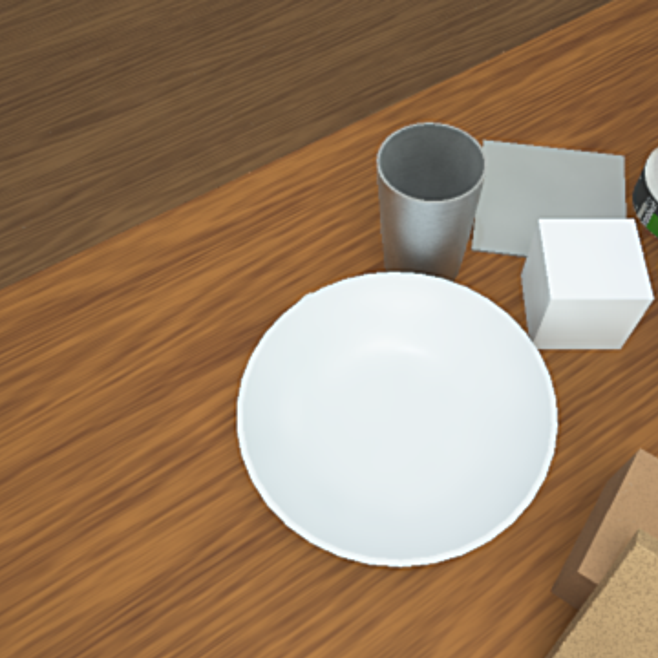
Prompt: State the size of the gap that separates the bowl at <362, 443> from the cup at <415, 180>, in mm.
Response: ~9 millimeters

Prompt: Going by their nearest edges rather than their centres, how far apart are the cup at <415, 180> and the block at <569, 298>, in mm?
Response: ~39 millimeters

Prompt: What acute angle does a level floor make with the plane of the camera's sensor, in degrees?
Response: ~31°

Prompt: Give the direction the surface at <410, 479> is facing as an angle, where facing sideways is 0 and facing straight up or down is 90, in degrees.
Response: ~90°

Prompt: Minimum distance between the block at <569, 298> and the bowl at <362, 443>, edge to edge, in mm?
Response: ~16 millimeters

